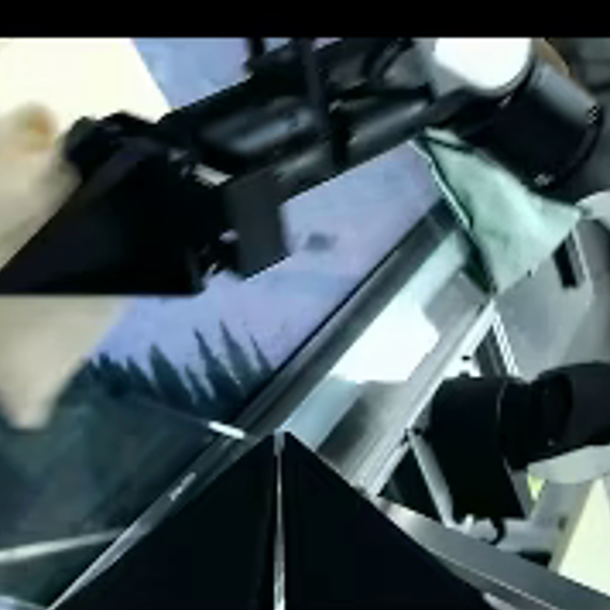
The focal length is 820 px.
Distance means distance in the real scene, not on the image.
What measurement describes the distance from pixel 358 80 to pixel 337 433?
1.259 feet

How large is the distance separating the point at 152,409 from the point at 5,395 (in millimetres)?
120

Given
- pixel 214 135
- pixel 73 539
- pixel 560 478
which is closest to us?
pixel 214 135

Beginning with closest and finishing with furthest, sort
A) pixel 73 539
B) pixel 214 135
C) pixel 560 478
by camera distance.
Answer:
pixel 214 135, pixel 73 539, pixel 560 478

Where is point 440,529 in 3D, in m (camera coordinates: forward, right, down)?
(0.624, 0.103, 0.171)

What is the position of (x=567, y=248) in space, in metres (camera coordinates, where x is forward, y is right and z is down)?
(1.151, 0.361, -0.078)

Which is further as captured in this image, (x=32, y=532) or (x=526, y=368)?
(x=526, y=368)

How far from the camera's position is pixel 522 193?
931mm

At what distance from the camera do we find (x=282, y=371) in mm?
677

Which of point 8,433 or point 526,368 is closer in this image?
point 8,433

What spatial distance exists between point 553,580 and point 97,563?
0.975 ft

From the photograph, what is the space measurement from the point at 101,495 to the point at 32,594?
0.074 metres

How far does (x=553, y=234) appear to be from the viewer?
98.1cm

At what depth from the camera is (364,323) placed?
2.527 feet

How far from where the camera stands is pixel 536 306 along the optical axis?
42.34 inches

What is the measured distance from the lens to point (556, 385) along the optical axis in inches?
29.39

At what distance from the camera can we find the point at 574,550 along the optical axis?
0.982 m

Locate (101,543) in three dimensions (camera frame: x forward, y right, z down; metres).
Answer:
(0.523, -0.132, 0.154)

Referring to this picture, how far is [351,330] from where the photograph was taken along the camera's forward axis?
75.3cm

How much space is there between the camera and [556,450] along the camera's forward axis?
2.403 ft

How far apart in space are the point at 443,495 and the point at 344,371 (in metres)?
0.179

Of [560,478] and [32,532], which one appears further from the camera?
[560,478]

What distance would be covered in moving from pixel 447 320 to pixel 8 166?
54.6 centimetres
